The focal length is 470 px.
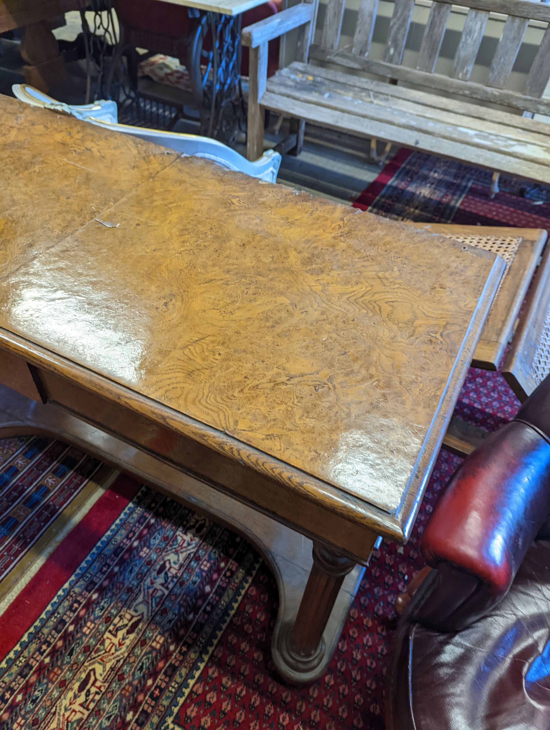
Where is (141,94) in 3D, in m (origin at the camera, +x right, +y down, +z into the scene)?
(-0.90, -1.83, 3.22)

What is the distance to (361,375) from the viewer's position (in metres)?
0.73

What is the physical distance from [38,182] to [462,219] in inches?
83.8

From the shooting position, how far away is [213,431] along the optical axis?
65cm

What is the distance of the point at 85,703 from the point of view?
1052mm

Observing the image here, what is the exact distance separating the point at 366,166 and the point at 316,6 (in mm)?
853

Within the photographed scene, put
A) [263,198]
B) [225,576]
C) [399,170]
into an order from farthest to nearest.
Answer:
[399,170] → [225,576] → [263,198]

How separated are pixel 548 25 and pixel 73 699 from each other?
9.38ft

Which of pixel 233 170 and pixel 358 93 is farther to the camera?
pixel 358 93

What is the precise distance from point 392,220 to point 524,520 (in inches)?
26.3

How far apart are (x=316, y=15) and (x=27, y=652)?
3087 mm

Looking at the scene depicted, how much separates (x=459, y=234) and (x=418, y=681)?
1296mm

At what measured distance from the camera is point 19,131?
120cm

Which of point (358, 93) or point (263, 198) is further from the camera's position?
point (358, 93)

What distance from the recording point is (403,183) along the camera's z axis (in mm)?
2760

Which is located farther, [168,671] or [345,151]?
[345,151]

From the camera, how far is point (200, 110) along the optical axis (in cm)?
278

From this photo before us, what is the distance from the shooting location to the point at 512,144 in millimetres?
1991

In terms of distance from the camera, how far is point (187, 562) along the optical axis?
128cm

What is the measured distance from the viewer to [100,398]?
761mm

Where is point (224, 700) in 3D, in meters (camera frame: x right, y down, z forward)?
(-0.11, 0.76, 1.07)

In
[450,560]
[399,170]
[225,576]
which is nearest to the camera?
[450,560]

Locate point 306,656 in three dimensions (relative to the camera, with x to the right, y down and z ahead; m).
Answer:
(0.07, 0.65, 1.05)
